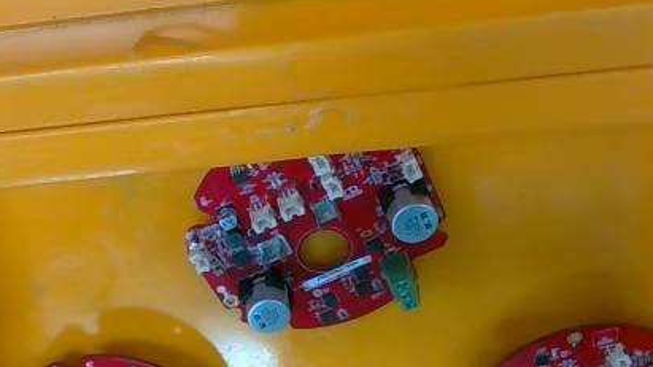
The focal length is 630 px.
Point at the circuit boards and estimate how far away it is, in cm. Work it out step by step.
Position in the image: (316, 240)
Endpoints: (188, 254), (439, 229)
Span in the image = √((439 − 188)² + (254 − 229)²) = 252 px
Physical span ≈ 8.9 cm
Depth = focal length × physical span / span in the image = 630 × 8.9 / 252 = 22.2 cm
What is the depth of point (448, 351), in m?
0.258
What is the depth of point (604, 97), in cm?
15.3
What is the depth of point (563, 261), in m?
0.241
